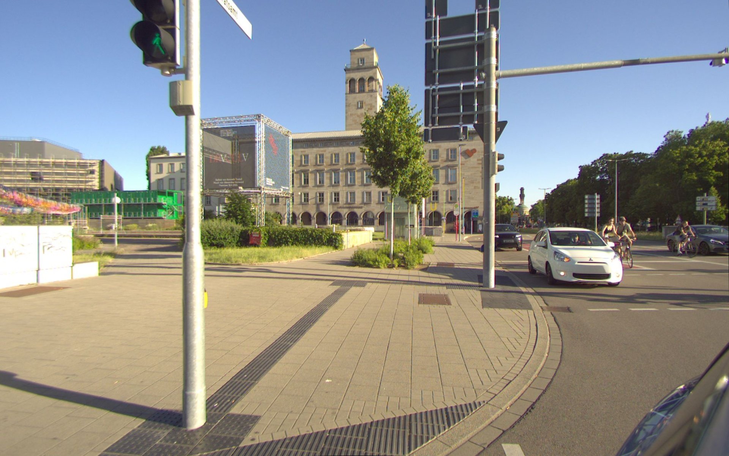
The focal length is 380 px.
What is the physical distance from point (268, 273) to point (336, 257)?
16.6 feet

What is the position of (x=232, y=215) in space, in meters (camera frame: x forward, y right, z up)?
(26.81, -9.01, 0.57)

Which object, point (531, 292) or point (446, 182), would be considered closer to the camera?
point (531, 292)

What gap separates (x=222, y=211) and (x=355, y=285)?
20.9m

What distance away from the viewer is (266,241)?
851 inches

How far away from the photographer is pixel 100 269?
1260 centimetres

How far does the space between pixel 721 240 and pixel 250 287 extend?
20.8m

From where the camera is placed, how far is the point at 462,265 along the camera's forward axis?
1372cm

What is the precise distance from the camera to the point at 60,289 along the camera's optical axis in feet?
28.0

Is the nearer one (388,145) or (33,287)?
(33,287)

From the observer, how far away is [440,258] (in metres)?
16.2

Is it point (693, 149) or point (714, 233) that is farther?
point (693, 149)

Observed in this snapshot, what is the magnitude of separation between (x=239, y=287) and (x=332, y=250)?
410 inches

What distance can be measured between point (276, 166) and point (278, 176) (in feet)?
2.48

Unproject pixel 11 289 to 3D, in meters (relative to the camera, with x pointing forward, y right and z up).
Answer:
(8.52, -7.86, -1.43)

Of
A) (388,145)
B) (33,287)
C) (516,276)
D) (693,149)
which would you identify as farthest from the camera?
(693,149)

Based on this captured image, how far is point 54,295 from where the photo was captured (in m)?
7.78

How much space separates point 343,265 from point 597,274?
7.49m

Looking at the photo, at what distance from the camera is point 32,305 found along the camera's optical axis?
22.5 feet

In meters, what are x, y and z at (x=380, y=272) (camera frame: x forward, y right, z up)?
(11.31, 0.62, -1.42)

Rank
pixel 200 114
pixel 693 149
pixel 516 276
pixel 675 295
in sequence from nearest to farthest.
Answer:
pixel 200 114
pixel 675 295
pixel 516 276
pixel 693 149

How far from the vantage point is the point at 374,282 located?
9612 millimetres

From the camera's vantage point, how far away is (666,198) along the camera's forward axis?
6561 cm
